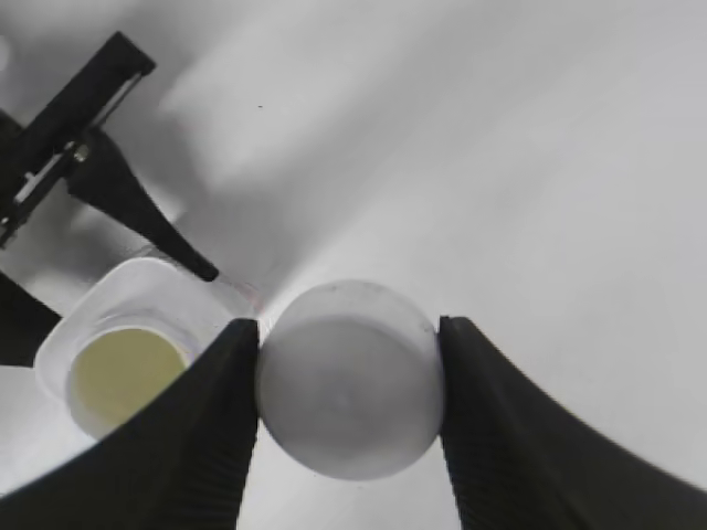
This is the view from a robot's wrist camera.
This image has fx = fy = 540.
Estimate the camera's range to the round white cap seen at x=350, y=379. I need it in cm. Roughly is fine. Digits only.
11
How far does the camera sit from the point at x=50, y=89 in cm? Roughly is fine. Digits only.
26
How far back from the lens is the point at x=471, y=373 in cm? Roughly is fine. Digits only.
9
